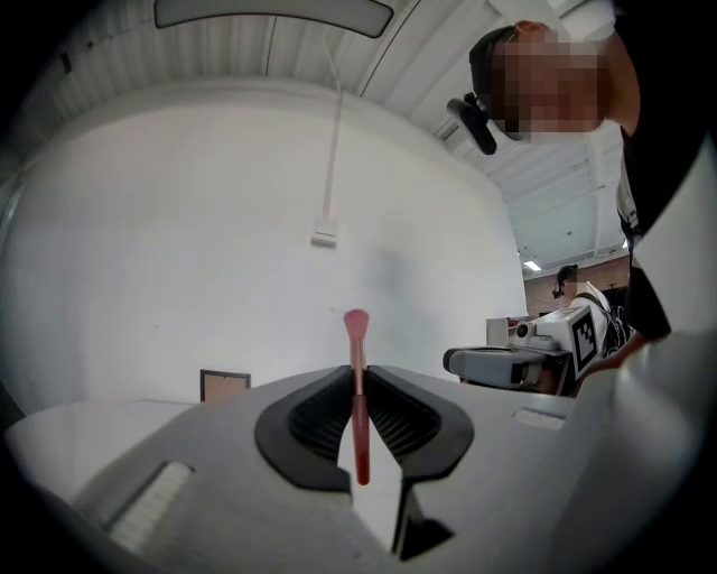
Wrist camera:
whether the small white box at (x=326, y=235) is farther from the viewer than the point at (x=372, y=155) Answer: nope
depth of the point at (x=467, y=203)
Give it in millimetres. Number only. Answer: 1100
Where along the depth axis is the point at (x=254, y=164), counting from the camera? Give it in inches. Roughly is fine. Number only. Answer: 21
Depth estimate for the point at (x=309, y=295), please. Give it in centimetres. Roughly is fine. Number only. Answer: 54
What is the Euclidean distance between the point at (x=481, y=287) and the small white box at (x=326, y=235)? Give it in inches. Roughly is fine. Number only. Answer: 39
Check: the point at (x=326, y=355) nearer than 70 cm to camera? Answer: yep
